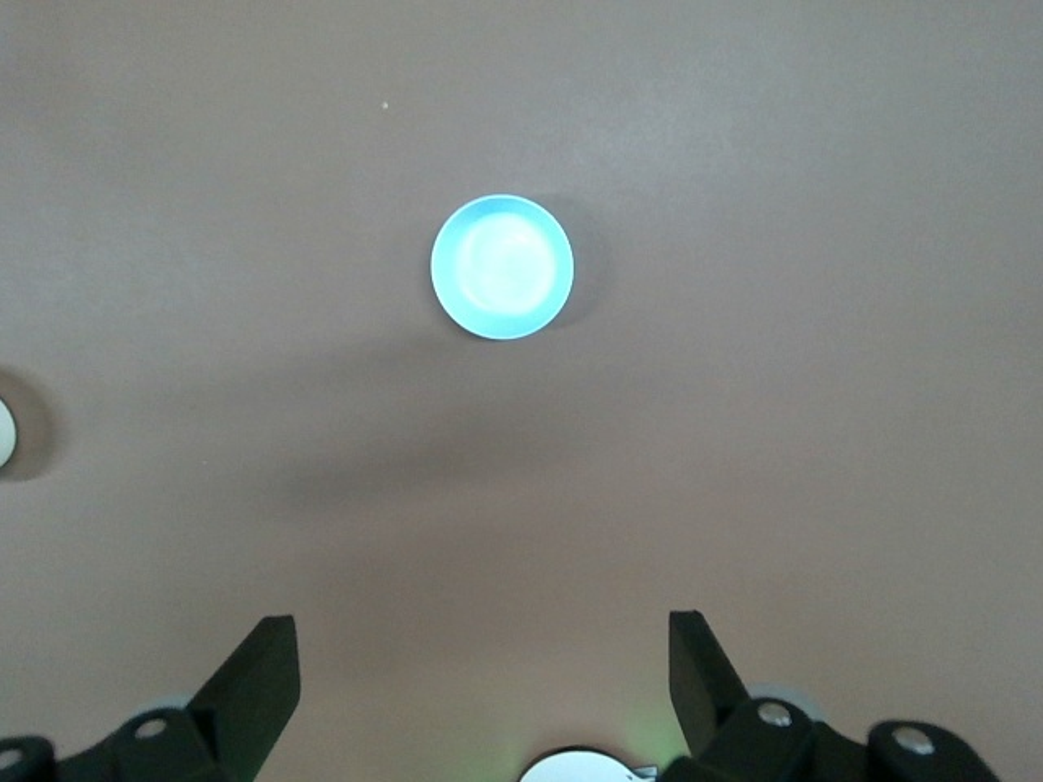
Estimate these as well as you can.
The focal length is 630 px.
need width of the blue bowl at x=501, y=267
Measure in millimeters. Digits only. 125
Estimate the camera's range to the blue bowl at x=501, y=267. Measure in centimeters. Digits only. 57.0
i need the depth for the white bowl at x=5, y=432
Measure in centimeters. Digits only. 60.4
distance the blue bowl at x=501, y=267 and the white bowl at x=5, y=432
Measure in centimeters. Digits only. 50.5
